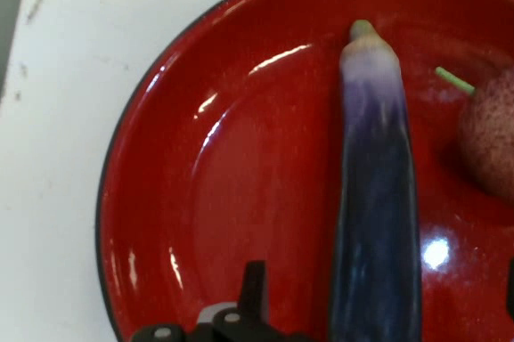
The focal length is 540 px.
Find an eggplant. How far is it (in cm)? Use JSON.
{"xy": [375, 314], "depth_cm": 21.4}
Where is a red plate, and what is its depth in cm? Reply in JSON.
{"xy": [223, 170], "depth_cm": 27.7}
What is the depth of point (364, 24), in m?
0.278
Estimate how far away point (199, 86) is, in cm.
27.6
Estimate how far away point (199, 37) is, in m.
0.260
